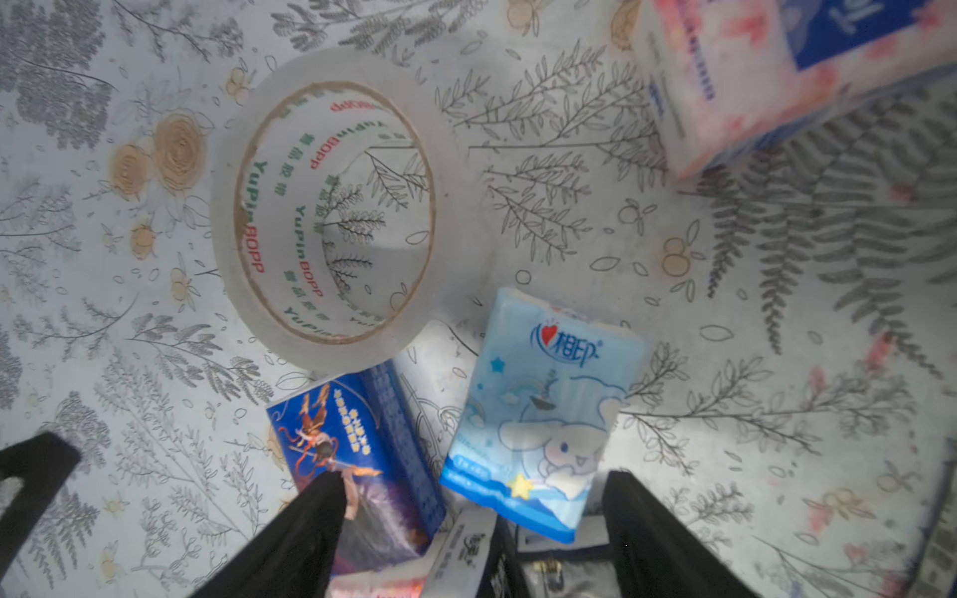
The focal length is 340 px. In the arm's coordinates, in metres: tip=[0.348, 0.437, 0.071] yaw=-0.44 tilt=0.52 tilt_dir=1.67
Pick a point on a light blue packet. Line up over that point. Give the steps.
Light blue packet: pixel (544, 413)
Spot straight below the gripper: (493, 454)
Offset right in the picture ≈ 0.017 m
Offset up in the picture ≈ 0.015 m
Picture right, in the arm's axes = (cos(yaw), sin(yaw)) = (cos(-0.44), sin(-0.44)) = (0.905, -0.426)
Picture up, in the arm's axes = (-sin(yaw), cos(yaw)) = (0.426, 0.905)
Move = offset right * picture right + offset up * picture up = 0.017 * (0.905, -0.426) + 0.015 * (0.426, 0.905) = (0.022, 0.006) m
Goal = tip + move = (0.348, 0.437) + (0.022, 0.006) = (0.370, 0.443) m
Length of the move = sqrt(0.022^2 + 0.006^2) = 0.023 m
Lined up to begin with (within 0.02 m)? 0.023 >= 0.02, so no
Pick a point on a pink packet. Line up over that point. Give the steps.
Pink packet: pixel (777, 77)
Spot straight below the gripper: (493, 454)
Offset right in the picture ≈ 0.077 m
Offset up in the picture ≈ 0.106 m
Picture right, in the arm's axes = (cos(yaw), sin(yaw)) = (cos(-0.44), sin(-0.44)) = (0.905, -0.426)
Picture up, in the arm's axes = (-sin(yaw), cos(yaw)) = (0.426, 0.905)
Move = offset right * picture right + offset up * picture up = 0.077 * (0.905, -0.426) + 0.106 * (0.426, 0.905) = (0.115, 0.063) m
Goal = tip + move = (0.348, 0.437) + (0.115, 0.063) = (0.463, 0.500) m
Length of the move = sqrt(0.115^2 + 0.063^2) = 0.131 m
Lined up to begin with (within 0.02 m)? 0.131 >= 0.02, so no
